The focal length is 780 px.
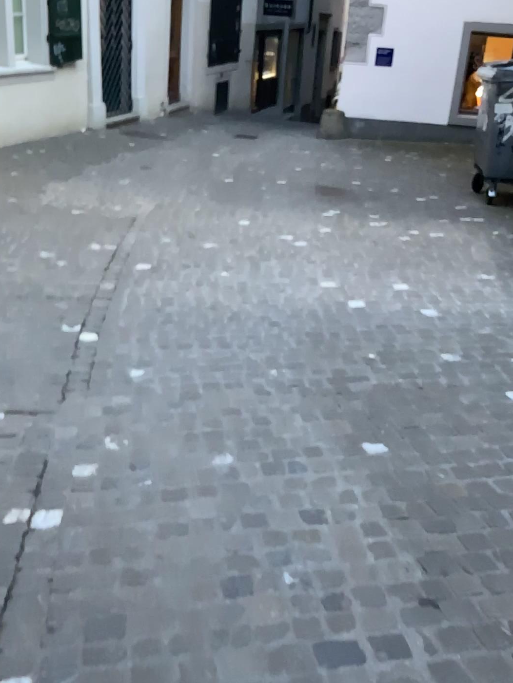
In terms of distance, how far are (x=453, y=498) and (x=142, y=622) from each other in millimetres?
1118

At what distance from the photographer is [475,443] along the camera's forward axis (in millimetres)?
2957

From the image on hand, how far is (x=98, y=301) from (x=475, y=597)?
3.21 m

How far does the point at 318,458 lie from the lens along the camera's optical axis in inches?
113

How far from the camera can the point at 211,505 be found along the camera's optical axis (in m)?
2.55

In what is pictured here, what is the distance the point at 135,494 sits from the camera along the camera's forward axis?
2.62m

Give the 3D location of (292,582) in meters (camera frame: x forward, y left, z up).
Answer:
(2.14, -0.10, -0.66)

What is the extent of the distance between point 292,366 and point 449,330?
104 cm

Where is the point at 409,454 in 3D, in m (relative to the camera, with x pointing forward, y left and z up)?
(2.88, -0.56, -0.42)

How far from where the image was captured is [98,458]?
113 inches

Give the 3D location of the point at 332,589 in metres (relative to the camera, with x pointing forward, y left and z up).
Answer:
(2.10, -0.21, -0.67)

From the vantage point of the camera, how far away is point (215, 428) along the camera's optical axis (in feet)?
10.2

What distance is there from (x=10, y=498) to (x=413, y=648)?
1.40 m

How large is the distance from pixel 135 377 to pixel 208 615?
1.76 metres

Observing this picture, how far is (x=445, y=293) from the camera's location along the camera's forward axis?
496 cm

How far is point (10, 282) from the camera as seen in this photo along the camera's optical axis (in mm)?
4990

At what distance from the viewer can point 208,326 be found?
170 inches
